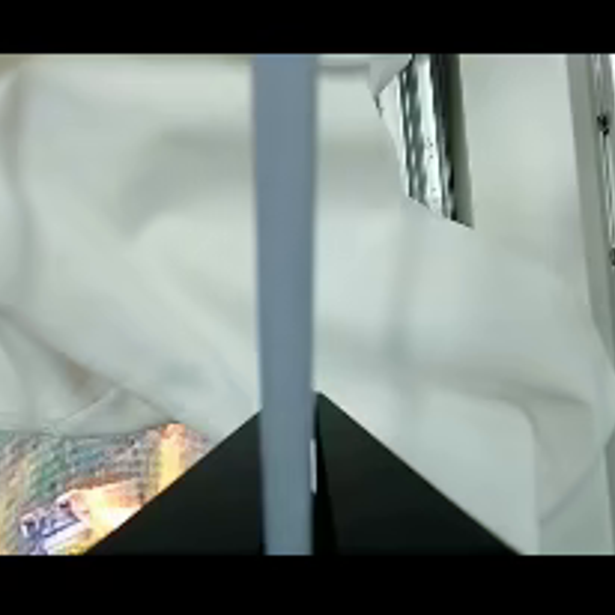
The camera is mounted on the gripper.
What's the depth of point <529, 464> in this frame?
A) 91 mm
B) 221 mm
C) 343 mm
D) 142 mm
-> C) 343 mm
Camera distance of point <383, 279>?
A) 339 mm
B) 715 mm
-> A) 339 mm
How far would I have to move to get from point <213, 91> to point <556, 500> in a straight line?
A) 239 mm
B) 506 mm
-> A) 239 mm
